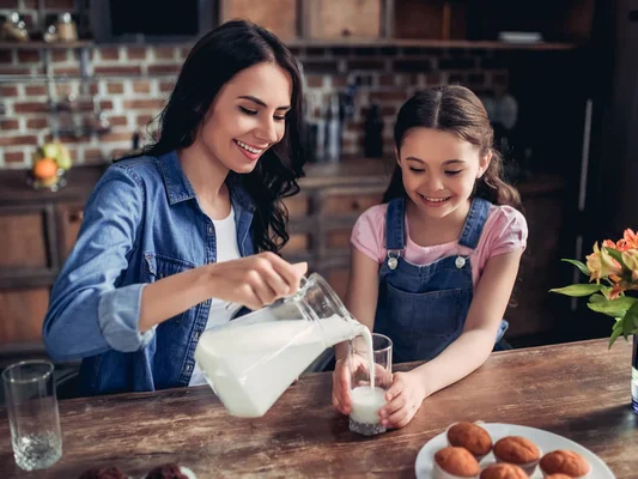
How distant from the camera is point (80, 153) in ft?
10.5

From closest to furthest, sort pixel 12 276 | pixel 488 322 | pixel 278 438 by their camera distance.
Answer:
pixel 278 438, pixel 488 322, pixel 12 276

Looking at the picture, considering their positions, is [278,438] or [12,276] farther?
[12,276]

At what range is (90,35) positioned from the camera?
10.0 ft

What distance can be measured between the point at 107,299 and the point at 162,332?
390 millimetres

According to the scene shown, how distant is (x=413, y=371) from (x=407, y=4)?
2544 mm

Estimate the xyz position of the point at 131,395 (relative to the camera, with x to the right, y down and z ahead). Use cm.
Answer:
(-32, 27, 119)

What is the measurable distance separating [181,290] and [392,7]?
238cm

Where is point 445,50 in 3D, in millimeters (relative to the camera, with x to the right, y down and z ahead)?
(635, -944, 3544)

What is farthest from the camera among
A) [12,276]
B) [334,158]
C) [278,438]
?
[334,158]

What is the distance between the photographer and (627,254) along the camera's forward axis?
1.08 metres

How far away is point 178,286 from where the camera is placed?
1033 millimetres

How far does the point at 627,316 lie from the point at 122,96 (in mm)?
2600

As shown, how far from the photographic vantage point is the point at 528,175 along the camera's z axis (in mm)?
3212

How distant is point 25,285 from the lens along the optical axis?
2.78 metres

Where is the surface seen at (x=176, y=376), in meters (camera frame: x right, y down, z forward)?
(-0.29, 0.28, 1.44)

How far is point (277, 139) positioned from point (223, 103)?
0.42 ft

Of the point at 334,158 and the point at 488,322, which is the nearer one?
the point at 488,322

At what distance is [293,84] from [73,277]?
630 mm

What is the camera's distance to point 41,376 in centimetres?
98

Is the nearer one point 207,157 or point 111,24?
point 207,157

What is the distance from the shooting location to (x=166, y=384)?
1445 mm

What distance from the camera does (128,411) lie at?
1.15 m
